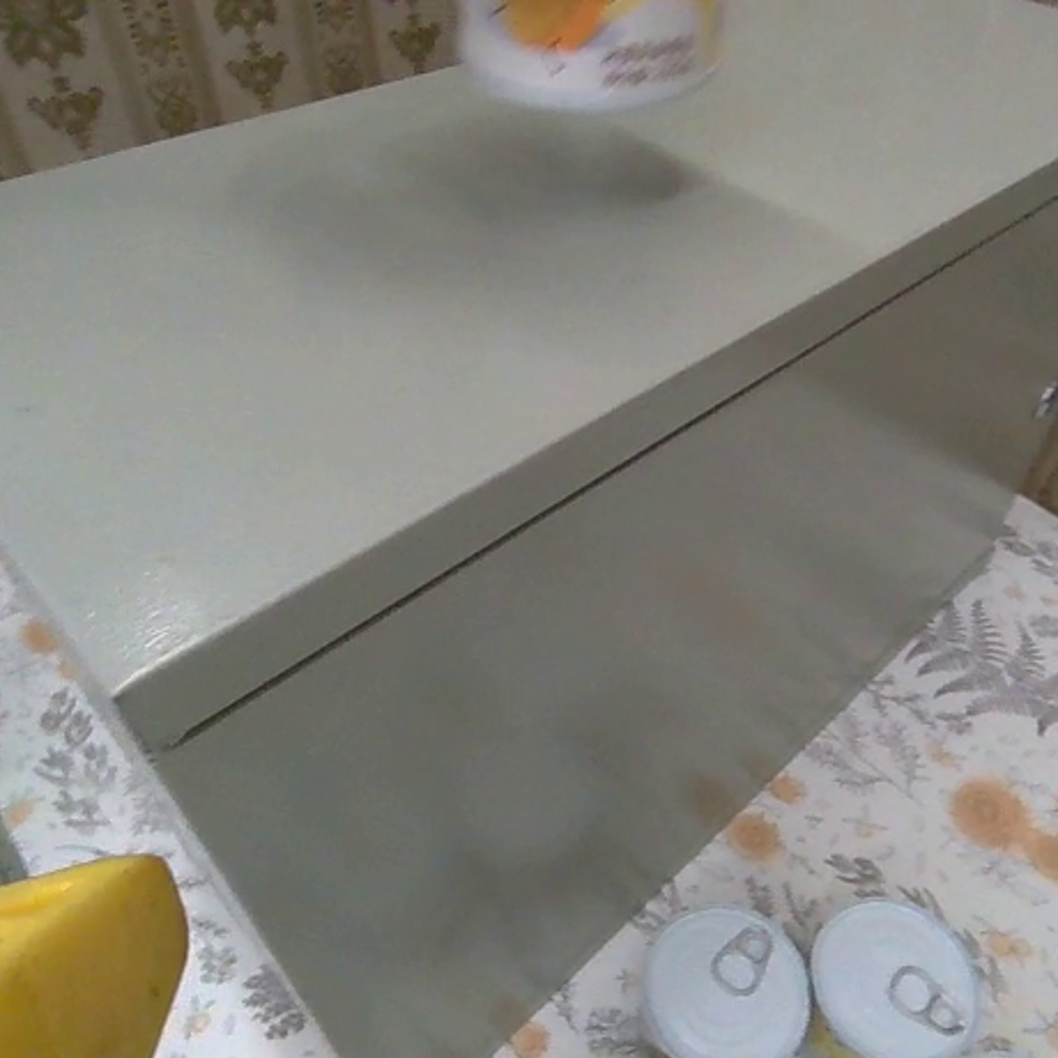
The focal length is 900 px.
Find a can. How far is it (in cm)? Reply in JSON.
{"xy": [573, 56], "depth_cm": 22.1}
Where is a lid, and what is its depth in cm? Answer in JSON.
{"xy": [727, 999], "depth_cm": 39.1}
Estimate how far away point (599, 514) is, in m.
0.228
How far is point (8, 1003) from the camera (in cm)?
6.8
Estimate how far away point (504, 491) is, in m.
0.194
